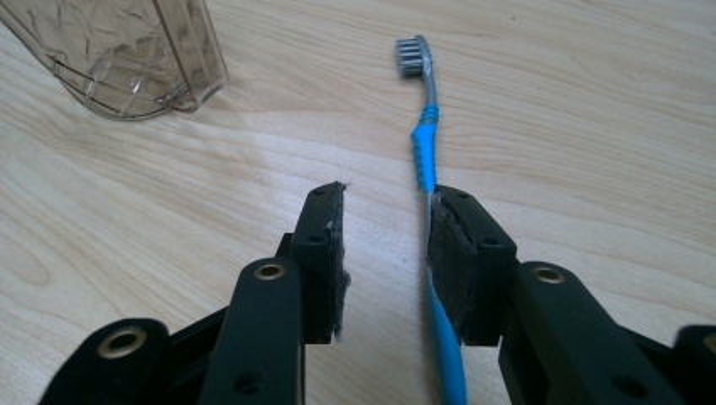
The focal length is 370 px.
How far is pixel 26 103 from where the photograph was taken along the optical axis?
196 millimetres

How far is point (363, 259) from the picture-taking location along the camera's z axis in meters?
0.15

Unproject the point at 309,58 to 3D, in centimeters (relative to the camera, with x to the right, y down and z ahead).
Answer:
(-2.7, -8.3, 21.1)

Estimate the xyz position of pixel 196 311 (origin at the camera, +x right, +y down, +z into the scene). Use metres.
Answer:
(-0.061, 0.041, 0.138)

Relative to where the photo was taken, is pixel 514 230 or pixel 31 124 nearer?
pixel 514 230

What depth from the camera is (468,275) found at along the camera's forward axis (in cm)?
7.5

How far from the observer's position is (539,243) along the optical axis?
15.1 centimetres

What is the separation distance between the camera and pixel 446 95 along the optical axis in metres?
0.20

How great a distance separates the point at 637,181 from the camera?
16.7 centimetres

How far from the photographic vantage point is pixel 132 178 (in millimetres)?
170

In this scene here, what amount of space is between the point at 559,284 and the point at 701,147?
175 millimetres

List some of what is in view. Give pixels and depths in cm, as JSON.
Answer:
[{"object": "blue toothbrush", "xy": [426, 152], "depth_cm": 16.0}]

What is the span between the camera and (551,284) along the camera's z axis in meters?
0.07

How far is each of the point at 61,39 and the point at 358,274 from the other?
0.494 feet

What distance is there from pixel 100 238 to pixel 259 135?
0.269 ft

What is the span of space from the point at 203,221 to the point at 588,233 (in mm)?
164

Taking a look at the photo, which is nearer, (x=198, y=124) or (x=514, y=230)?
(x=514, y=230)

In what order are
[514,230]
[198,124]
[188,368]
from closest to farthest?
1. [188,368]
2. [514,230]
3. [198,124]
